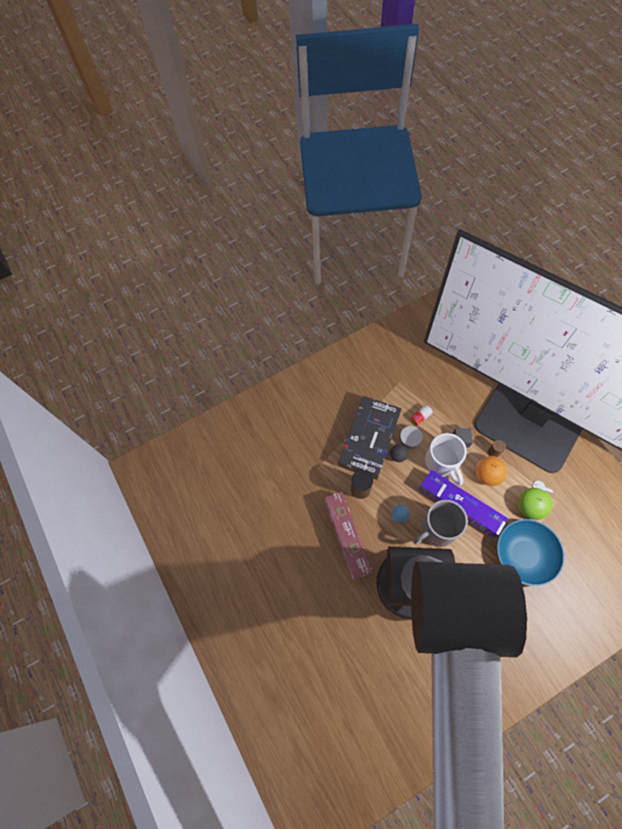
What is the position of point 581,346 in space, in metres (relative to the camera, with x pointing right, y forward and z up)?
(0.488, 0.992, 0.124)

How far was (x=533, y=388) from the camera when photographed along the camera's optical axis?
118.2cm

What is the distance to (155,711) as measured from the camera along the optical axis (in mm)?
766

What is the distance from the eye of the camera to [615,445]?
1.175m

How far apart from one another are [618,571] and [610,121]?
2.616 meters

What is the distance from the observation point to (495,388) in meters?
1.351

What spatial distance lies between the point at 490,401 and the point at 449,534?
1.128 feet

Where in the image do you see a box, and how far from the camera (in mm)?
[347, 536], 1193 mm

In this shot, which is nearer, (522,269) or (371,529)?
(522,269)

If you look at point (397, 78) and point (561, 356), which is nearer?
point (561, 356)

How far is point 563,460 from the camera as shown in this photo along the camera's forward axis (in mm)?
1274

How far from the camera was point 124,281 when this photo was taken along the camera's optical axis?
253.6 centimetres

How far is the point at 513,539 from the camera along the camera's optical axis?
121.1 cm

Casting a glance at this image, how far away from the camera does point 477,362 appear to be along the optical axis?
1228 mm

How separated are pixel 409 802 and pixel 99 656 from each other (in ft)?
4.929

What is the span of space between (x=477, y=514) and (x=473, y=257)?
0.552 meters

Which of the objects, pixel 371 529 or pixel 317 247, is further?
pixel 317 247

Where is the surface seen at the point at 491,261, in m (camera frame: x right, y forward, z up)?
(0.313, 0.955, 0.267)

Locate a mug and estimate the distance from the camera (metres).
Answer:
(446, 455), 1.293 metres
